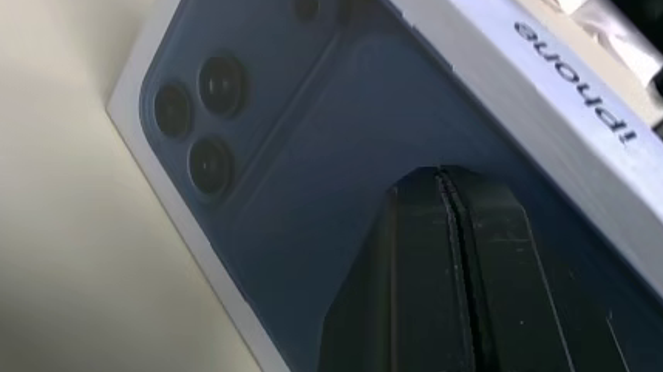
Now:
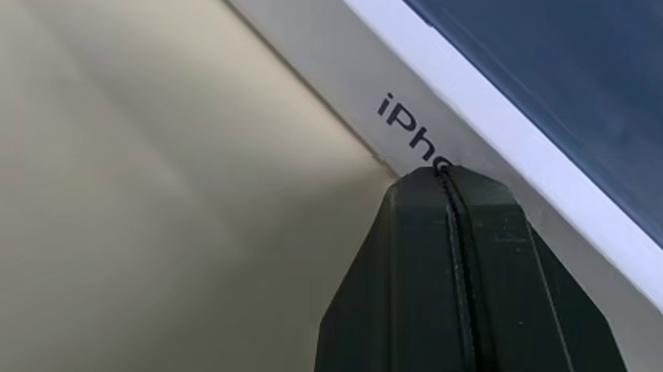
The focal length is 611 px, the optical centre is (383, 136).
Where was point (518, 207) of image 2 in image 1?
on the gripper
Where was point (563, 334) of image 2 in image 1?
on the gripper
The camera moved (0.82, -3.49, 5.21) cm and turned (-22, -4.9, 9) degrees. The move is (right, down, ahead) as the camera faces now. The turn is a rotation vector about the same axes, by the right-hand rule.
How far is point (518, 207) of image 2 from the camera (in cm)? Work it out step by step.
In image 1: it moves with the camera, so can't triangulate
Depth by eye ≈ 7.8 cm
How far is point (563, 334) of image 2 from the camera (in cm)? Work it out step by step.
In image 1: it moves with the camera, so can't triangulate
Depth by eye ≈ 6.1 cm
